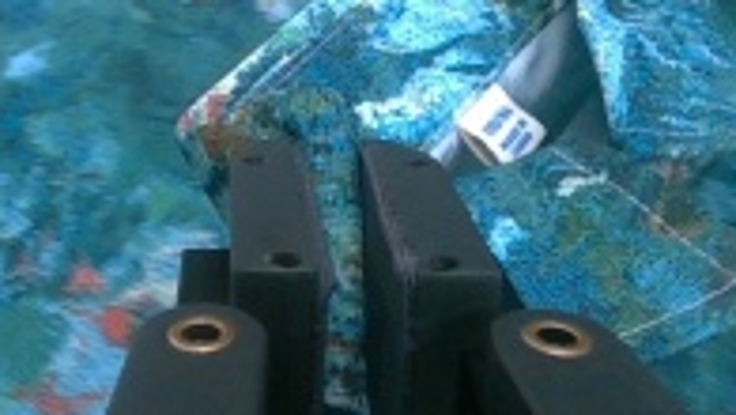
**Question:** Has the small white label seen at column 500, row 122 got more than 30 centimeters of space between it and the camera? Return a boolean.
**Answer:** False

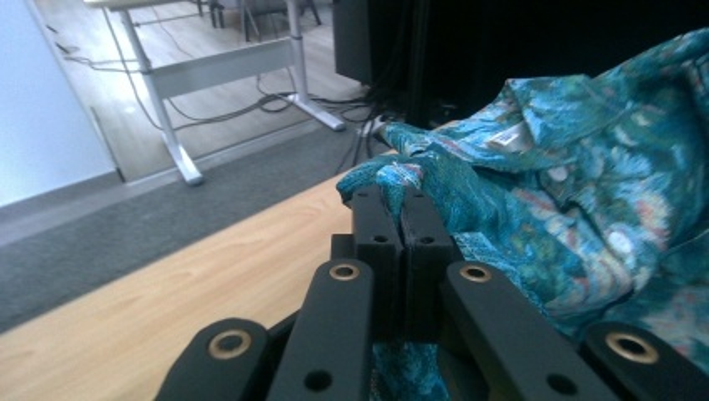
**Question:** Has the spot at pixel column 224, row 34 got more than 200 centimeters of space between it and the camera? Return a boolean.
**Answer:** True

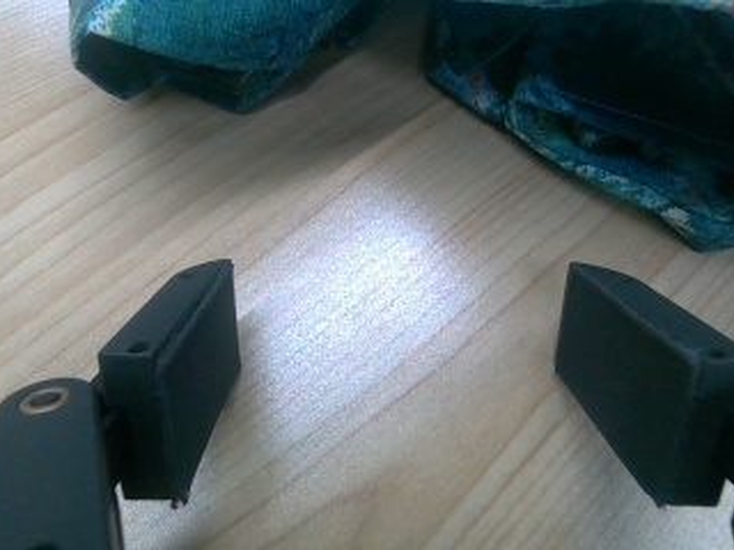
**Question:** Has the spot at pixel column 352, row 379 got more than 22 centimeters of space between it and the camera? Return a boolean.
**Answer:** False

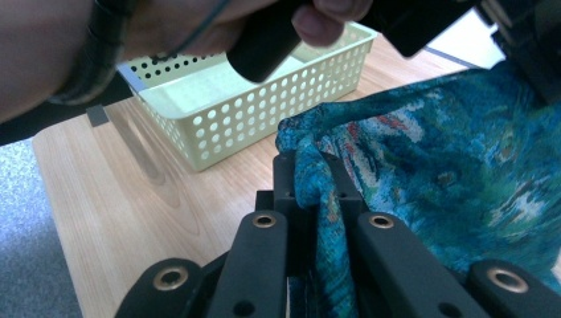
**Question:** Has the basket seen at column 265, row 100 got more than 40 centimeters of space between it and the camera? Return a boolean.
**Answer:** False

